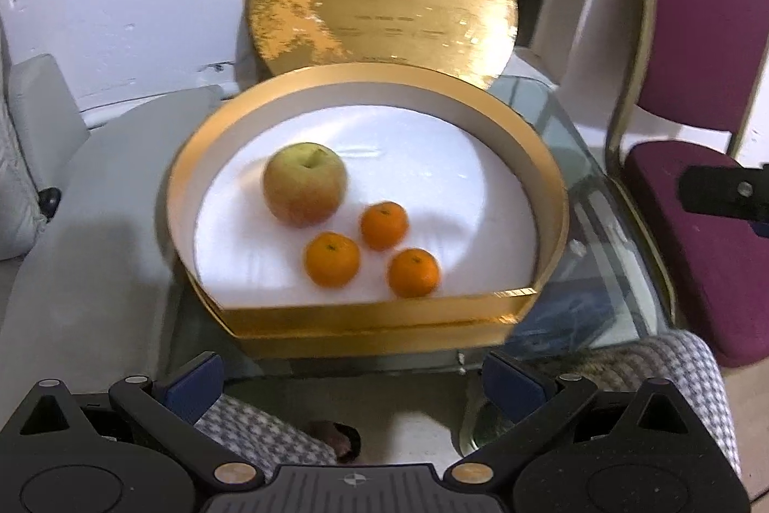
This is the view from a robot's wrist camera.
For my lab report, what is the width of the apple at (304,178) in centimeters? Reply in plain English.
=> The apple at (304,178) measures 7.3cm across.
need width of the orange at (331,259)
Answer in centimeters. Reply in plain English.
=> The orange at (331,259) is approximately 4.4cm in width.
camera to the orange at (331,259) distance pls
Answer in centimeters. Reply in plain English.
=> The depth of the orange at (331,259) is 31.8cm.
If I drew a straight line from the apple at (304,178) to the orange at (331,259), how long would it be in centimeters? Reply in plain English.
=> Straight-line distance, the apple at (304,178) to the orange at (331,259): 7.3cm.
